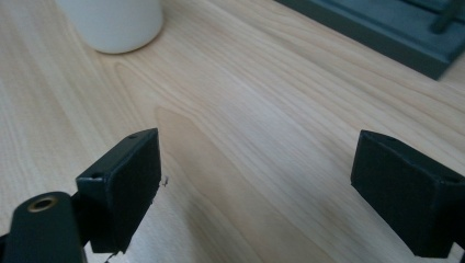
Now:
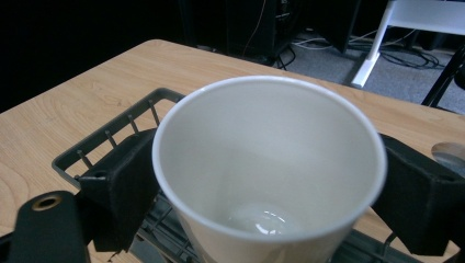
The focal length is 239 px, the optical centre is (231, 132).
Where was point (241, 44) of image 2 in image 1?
out of view
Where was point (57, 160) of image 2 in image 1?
out of view
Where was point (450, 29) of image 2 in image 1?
out of view
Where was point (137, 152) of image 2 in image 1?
on the gripper
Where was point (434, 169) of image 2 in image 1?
on the gripper
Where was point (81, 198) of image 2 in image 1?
on the gripper
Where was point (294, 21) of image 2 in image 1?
out of view
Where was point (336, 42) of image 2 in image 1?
out of view
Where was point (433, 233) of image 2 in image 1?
on the gripper
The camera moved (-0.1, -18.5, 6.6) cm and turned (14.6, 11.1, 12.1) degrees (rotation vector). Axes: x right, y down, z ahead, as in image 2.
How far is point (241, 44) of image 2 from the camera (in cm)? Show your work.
In image 1: out of view, so can't triangulate
Depth by eye: about 134.3 cm
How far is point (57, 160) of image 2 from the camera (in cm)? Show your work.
In image 1: out of view, so can't triangulate
Depth by eye: about 13.6 cm
